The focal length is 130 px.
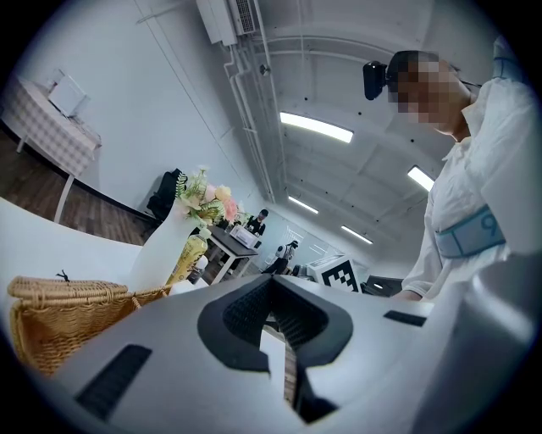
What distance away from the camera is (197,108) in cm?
167.6

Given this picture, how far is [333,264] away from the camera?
0.155 m

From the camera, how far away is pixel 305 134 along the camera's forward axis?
111.65 inches

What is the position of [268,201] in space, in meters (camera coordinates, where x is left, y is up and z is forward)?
(0.055, 0.568, 5.660)

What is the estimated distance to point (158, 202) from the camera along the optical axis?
1774 millimetres

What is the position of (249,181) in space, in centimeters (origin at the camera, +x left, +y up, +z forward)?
(71.5, 111.5, 431.5)

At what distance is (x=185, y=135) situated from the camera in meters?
1.796

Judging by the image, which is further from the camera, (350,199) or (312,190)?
(312,190)

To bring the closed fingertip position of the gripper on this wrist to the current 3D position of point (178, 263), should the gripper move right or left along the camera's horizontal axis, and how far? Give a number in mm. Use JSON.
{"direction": "left", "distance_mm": 261}

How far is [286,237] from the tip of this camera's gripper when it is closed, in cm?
491.9

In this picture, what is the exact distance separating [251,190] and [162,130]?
349.5 cm

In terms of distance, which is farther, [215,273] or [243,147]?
[243,147]

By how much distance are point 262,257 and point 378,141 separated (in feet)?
15.619

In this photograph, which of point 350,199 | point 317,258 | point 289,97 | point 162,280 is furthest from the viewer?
point 317,258

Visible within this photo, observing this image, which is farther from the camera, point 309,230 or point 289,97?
point 309,230

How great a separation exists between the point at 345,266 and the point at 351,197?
14.612ft

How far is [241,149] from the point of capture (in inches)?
126.12

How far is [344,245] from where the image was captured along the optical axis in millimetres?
4521

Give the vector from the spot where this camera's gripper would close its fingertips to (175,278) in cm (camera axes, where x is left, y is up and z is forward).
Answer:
(27.2, -12.7, 17.9)

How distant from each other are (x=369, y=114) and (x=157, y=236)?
2.953 metres

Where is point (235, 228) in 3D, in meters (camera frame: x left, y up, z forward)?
(0.606, -0.249, 2.157)

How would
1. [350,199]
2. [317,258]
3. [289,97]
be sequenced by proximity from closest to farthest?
[289,97] < [350,199] < [317,258]

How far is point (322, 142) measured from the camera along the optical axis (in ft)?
9.076

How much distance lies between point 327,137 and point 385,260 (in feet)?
15.232

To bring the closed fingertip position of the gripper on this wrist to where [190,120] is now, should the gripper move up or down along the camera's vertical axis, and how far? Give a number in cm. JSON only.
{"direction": "up", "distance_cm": 167.5}

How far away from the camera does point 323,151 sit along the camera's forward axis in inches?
117.30

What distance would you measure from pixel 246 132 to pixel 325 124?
5.812 feet
